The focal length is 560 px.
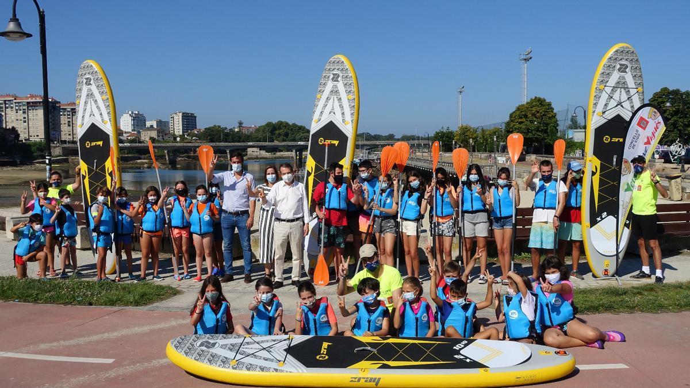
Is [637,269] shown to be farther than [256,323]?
Yes

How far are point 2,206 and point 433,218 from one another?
25.7 m

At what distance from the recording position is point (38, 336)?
250 inches

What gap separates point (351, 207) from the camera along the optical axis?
28.9ft

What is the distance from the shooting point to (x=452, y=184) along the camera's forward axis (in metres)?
8.48

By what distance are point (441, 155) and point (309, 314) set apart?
188 ft

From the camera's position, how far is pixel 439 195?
27.7ft

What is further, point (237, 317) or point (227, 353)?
point (237, 317)

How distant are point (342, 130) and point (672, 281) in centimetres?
579

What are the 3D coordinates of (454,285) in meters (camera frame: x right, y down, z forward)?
(1.11, 0.93, 5.73)

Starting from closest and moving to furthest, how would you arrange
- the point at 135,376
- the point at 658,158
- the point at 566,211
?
the point at 135,376 → the point at 566,211 → the point at 658,158

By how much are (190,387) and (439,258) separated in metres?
4.69

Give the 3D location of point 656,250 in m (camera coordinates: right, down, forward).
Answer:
(4.79, 0.87, 8.69)

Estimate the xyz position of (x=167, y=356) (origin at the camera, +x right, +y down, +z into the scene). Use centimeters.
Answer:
(-168, 154, 536)

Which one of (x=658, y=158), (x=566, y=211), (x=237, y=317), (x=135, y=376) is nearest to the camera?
(x=135, y=376)

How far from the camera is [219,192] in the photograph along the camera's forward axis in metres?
9.38

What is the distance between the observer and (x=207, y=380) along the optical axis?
5023 mm

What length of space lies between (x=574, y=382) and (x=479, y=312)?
238cm

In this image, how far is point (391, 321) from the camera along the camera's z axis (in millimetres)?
5859

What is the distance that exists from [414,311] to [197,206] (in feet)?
14.5

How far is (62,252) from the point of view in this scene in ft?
31.0

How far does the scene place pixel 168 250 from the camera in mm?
11367

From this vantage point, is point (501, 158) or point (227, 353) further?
point (501, 158)
